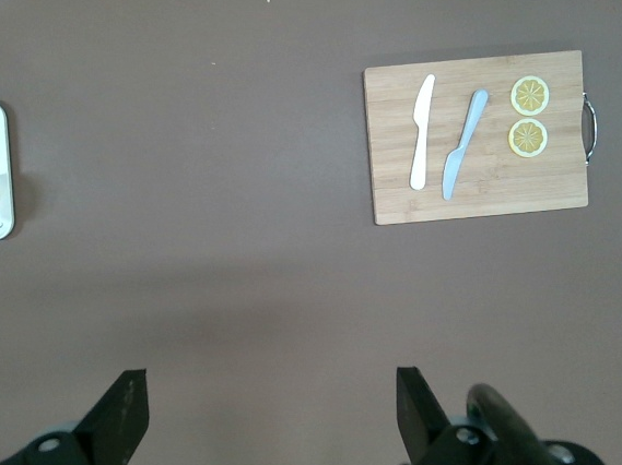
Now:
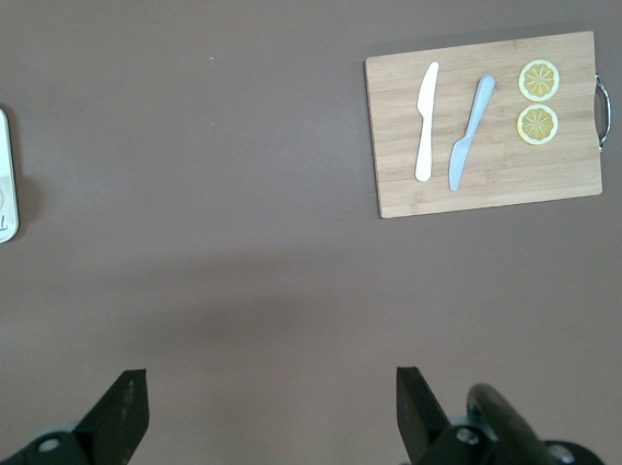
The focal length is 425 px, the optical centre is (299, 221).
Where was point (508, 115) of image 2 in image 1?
[500, 128]
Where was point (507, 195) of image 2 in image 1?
[498, 205]
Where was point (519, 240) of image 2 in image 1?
[509, 249]
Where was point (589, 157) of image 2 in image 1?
[576, 171]
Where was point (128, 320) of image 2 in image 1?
[122, 320]
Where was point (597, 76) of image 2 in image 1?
[584, 94]
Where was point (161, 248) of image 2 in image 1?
[157, 249]
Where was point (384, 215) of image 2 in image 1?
[379, 222]
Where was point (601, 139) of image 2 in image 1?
[588, 153]
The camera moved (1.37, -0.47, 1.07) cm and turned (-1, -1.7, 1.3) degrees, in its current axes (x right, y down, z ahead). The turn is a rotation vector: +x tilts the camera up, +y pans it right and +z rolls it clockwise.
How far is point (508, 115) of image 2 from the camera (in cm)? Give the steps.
Same point in image 1: (500, 128)
Lens distortion: small
Corrected for the turn = (500, 128) rotated by (1, 1.7, -1.3) degrees = (514, 114)
Disparity in x = 514 - 508 = 6 px, too small to triangulate
Depth by eye ≈ 62.6 cm
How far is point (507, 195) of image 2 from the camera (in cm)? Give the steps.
Same point in image 1: (498, 205)
Lens distortion: small
Corrected for the turn = (498, 205) rotated by (1, 1.7, -1.3) degrees = (513, 193)
Disparity in x = 513 - 507 = 6 px, too small to triangulate
Depth by eye ≈ 63.4 cm
